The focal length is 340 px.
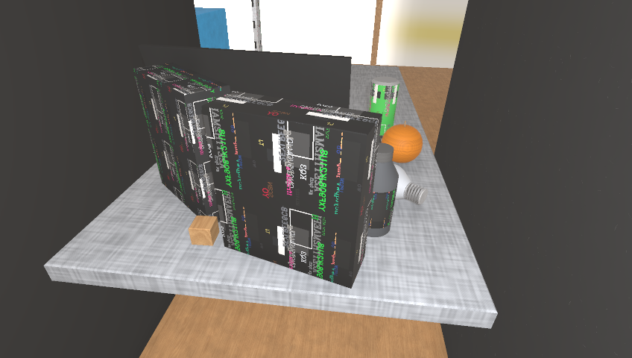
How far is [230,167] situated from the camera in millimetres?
366

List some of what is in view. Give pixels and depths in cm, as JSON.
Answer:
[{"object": "box", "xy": [180, 130], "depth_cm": 42.1}, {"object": "can", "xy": [384, 101], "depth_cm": 64.8}, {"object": "block", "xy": [204, 230], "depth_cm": 42.7}]

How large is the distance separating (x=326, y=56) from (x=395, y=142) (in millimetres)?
213

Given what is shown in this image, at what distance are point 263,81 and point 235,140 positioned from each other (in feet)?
0.667

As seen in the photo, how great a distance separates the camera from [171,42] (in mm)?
1171

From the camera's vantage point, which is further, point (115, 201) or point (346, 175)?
point (115, 201)

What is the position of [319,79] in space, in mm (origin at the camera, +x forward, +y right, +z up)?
(495, 5, 146)

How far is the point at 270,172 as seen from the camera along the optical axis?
34.8 cm

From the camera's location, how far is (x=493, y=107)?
918 mm

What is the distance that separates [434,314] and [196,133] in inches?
13.53

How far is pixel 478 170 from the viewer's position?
99.0 centimetres

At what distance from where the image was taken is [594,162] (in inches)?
20.82

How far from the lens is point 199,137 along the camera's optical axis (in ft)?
1.341

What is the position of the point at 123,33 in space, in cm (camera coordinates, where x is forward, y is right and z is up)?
(92.5, -52.8, 39.9)

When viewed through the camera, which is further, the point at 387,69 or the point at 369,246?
the point at 387,69

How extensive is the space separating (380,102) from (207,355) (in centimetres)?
100.2

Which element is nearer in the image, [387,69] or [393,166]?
[393,166]

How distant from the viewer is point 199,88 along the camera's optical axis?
396mm
